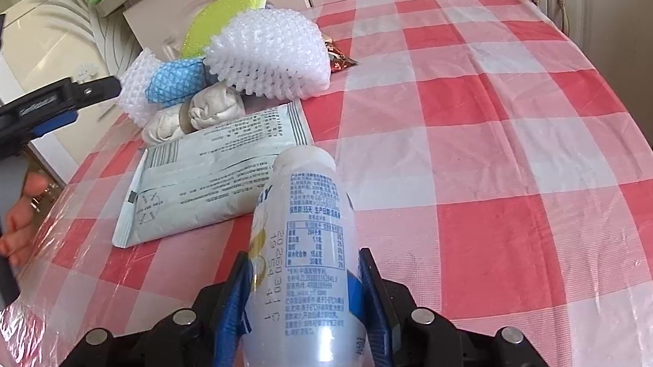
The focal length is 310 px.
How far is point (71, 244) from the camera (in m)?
0.23
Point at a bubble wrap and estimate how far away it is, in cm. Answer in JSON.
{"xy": [273, 54], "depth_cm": 19.3}
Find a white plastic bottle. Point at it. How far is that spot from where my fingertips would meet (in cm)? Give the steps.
Where the fingertips would meet: at (306, 264), depth ≈ 12.9 cm
White plastic bottle: at (304, 316), depth ≈ 8.1 cm
Forward = object depth − fingertip depth = 8.1 − 12.9 = -4.8 cm
Right of the fingertips ≈ -0.1 cm
Down from the fingertips ≈ 0.2 cm
Straight-line distance = √(forward² + right² + down²) = √((-4.8)² + (-0.1)² + 0.2²) = 4.8 cm
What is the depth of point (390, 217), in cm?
14.2
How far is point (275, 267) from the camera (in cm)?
9.2
